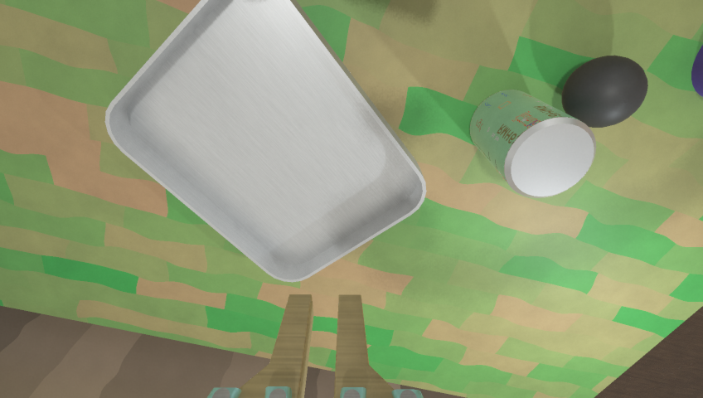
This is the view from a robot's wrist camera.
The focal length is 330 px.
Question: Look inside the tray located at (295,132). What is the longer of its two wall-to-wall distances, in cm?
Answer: 29 cm.

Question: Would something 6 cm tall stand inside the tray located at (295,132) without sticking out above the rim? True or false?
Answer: False.

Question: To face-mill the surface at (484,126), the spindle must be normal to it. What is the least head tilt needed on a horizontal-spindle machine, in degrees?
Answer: 0°.

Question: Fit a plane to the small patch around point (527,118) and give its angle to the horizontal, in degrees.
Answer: 90°.

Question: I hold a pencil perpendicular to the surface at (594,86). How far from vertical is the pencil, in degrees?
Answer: 51°.

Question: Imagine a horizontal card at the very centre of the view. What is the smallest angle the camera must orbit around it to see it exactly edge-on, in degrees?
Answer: 60°.

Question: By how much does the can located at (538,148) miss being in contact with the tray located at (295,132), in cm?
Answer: 7 cm.

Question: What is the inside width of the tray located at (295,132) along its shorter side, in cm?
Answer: 23 cm.

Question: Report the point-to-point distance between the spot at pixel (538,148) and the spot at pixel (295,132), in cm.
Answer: 24 cm.

